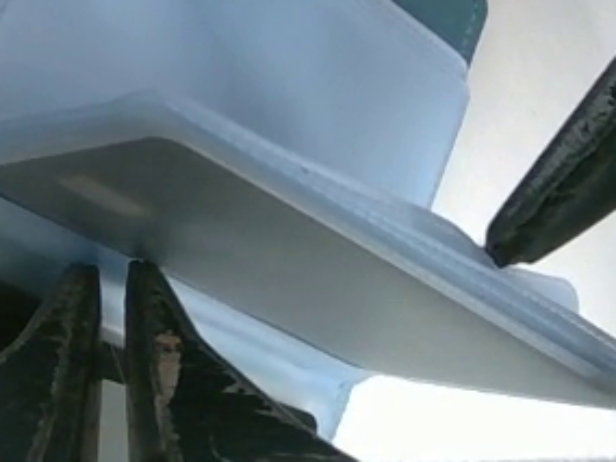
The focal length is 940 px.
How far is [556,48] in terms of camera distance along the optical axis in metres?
0.224

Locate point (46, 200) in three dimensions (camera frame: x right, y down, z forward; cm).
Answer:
(-3.7, -0.4, 13.0)

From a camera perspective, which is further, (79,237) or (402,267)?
(79,237)

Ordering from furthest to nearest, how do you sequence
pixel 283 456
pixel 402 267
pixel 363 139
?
pixel 363 139 → pixel 402 267 → pixel 283 456

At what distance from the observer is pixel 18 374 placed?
0.094 meters

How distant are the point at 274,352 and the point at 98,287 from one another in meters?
0.046

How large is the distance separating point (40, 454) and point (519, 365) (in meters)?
0.078

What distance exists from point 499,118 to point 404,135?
37mm

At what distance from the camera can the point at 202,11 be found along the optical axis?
5.98 inches

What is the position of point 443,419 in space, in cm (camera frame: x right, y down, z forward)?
(2.7, 4.0, 21.0)

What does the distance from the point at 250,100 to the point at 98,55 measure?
0.097 feet

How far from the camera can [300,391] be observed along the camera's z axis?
181 millimetres

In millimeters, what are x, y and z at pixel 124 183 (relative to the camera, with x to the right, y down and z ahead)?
(-24, -6, 119)

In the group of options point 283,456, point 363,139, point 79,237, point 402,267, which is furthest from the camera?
point 363,139

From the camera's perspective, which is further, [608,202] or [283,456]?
[608,202]

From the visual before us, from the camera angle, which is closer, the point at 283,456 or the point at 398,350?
the point at 283,456

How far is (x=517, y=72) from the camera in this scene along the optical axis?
8.50 inches

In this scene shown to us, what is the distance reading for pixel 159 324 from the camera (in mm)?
112

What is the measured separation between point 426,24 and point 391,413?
7.8 centimetres

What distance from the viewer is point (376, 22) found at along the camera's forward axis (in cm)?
17.7

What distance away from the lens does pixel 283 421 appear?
0.087 metres

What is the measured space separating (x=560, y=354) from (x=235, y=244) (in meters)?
0.044

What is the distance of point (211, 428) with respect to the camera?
84mm
